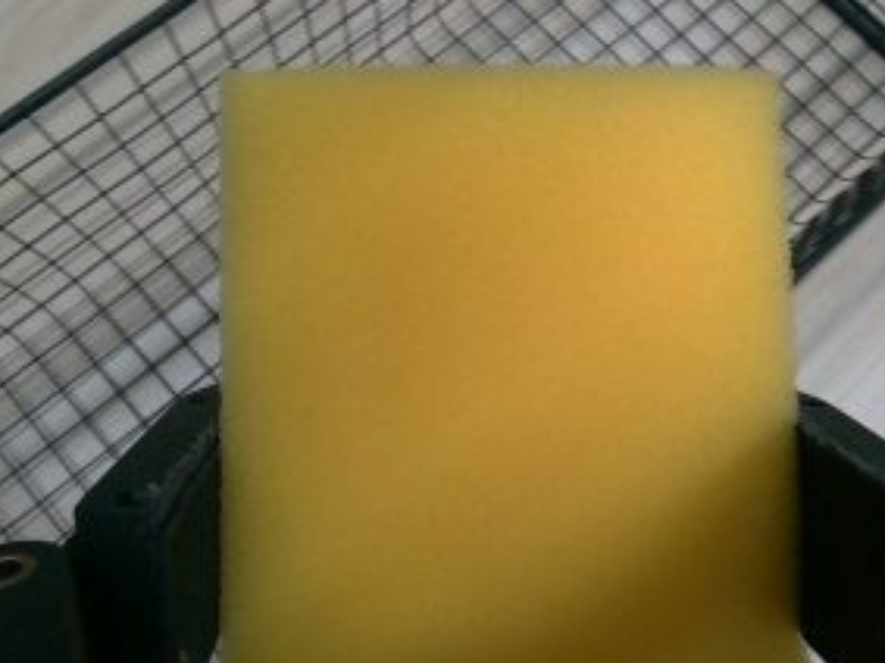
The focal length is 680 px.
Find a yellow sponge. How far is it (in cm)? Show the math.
Pixel: (511, 367)
Endpoints: (226, 409), (792, 409)
Size in pixels = 792 - 226 = 566 px
Actual size: about 6.4 cm
Distance = focal length * actual size / size in pixels = 680 * 6.4 / 566 = 7.7 cm
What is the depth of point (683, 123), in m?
0.074
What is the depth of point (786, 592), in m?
0.076
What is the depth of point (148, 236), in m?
0.227
